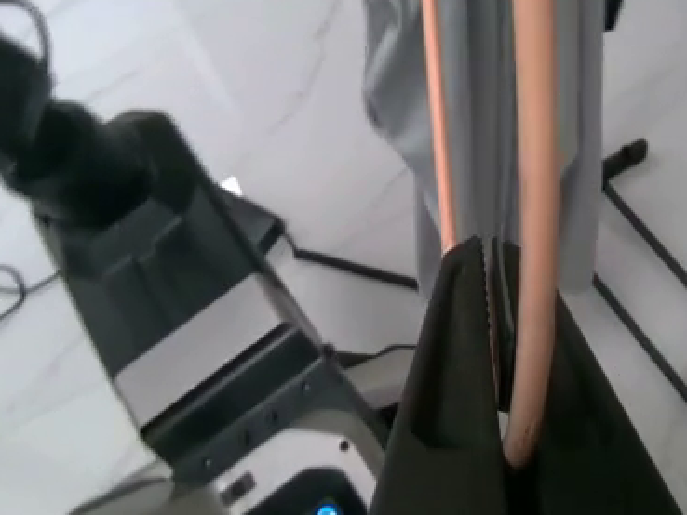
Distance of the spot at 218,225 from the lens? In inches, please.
20.8 in
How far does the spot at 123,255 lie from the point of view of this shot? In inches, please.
21.3 in
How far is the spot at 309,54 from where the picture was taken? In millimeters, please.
1518 mm
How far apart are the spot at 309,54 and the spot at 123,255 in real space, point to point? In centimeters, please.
110.1 cm
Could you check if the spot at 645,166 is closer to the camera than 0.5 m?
no
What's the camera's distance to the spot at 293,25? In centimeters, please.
156.8 cm
